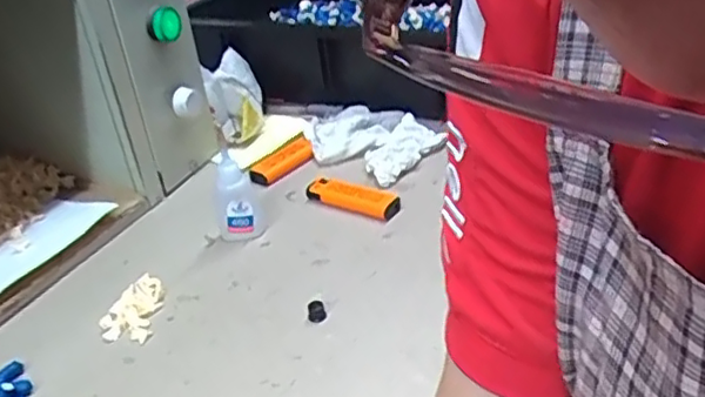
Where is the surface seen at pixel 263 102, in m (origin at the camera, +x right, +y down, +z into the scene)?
(-0.093, -0.100, 0.733)

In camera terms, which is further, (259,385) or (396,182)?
(396,182)

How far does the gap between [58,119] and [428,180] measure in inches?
14.82

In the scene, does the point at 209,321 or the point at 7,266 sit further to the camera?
the point at 7,266

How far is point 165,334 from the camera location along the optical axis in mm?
458

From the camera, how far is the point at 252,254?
20.68 inches

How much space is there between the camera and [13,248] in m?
0.528

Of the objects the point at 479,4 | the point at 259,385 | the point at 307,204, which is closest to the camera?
the point at 479,4

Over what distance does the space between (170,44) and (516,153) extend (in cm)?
39.6

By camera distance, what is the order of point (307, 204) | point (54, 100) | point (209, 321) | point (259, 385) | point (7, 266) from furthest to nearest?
point (54, 100), point (307, 204), point (7, 266), point (209, 321), point (259, 385)

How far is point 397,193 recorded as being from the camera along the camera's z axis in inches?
22.40

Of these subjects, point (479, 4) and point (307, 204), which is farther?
point (307, 204)

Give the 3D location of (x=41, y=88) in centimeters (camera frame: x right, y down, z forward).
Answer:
(-27.2, -9.6, 61.4)

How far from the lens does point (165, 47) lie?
0.573 meters

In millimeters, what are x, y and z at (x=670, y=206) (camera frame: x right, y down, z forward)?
(99, 2, 218)

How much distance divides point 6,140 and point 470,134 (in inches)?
19.24

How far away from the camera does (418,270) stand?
1.572 feet

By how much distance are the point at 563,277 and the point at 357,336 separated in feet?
0.669

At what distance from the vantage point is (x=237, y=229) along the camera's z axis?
535 millimetres

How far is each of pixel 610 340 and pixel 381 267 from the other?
0.906 ft

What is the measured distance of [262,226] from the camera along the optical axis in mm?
541

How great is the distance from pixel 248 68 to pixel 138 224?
23.4 cm

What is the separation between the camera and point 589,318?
0.247m
